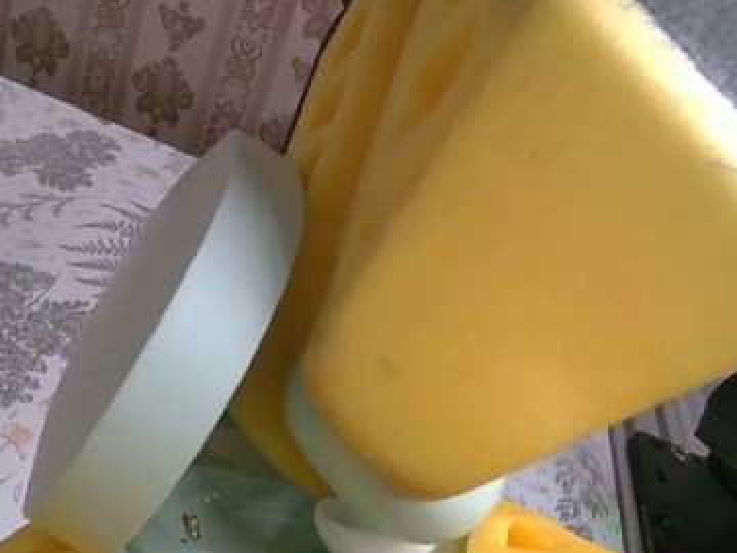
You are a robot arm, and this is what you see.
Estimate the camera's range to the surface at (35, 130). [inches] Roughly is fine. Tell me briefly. 27 in.
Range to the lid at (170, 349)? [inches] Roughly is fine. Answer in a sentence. The camera is 2 in from the lid at (170, 349).
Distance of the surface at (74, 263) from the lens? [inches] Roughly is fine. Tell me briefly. About 21 in.
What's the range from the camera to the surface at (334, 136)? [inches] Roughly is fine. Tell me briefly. Approximately 3 in.
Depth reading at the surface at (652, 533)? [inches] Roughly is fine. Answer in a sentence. It's 21 in away.
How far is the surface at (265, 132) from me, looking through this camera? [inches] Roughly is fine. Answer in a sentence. The surface at (265, 132) sits about 31 in away.
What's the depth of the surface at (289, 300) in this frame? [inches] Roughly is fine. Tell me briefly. Estimated at 3 in.
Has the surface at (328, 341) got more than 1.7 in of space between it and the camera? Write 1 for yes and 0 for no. 1
